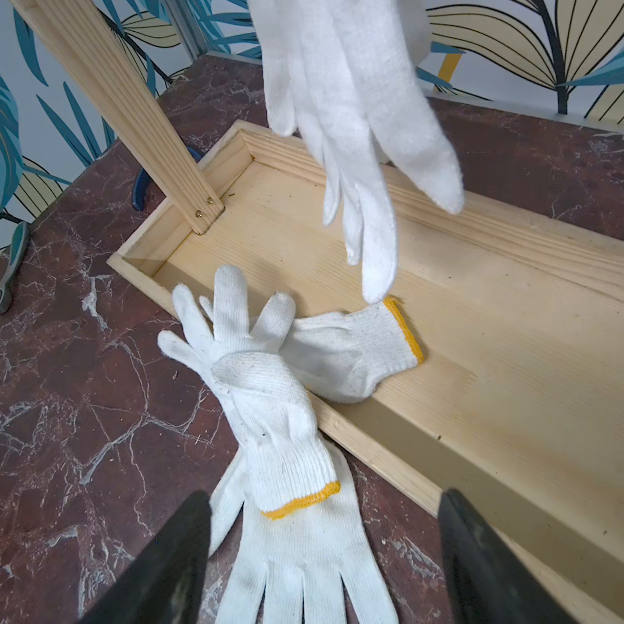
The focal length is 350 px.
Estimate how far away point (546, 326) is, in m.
0.302
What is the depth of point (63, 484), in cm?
34.7
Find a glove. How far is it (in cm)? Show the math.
Location: (234, 358)
Edge pixels: (214, 305), (331, 495)
Size in the image = √((331 - 214)² + (495 - 305)²) = 223 px
Physical size ≈ 17.6 cm
Depth = focal length × physical size / size in the image = 350 × 17.6 / 223 = 27.6 cm
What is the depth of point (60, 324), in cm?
44.4
